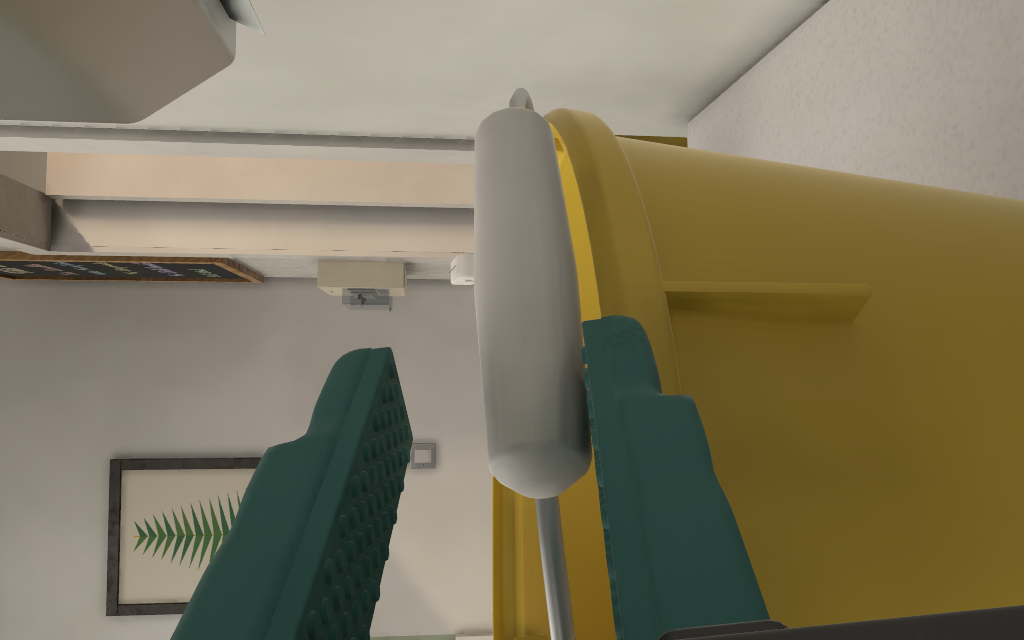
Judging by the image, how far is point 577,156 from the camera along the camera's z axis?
206 millimetres

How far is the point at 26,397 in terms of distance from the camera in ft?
8.980

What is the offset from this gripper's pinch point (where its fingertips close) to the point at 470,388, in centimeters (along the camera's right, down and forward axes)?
(-13.9, 22.3, 274.4)

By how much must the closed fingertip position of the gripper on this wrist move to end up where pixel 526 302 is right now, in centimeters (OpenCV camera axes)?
(0.6, -1.4, 0.2)

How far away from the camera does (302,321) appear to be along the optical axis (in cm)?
284.4

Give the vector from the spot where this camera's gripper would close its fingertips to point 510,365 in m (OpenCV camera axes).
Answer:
(0.003, -0.003, -0.004)

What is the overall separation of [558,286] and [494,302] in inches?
0.48

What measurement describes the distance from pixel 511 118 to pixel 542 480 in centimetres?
8.2

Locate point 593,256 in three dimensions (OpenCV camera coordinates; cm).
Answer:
(1.7, -1.3, 18.0)

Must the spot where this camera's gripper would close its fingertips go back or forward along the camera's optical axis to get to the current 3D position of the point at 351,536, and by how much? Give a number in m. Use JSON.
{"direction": "back", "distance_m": 0.041}

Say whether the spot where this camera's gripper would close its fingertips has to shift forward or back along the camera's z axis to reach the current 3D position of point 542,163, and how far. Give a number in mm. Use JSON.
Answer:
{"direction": "forward", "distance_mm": 24}

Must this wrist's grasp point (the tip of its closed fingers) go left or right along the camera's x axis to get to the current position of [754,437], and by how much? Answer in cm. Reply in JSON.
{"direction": "right", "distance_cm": 5.1}

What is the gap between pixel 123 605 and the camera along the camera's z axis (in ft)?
8.920

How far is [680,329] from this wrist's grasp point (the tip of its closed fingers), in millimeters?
46

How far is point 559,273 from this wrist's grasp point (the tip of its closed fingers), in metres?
0.024

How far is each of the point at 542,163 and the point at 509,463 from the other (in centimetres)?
6.7

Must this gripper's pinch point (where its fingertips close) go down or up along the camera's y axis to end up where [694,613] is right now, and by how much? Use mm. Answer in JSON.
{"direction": "down", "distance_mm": 17}

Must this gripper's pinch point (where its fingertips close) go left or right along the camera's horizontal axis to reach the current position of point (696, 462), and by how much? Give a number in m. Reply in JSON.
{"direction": "right", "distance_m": 0.026}

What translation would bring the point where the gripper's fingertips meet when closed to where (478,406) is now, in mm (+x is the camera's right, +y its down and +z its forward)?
(-112, 285, 2744)

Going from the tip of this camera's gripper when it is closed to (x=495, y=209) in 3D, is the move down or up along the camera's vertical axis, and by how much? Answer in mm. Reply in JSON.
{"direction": "up", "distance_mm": 33}
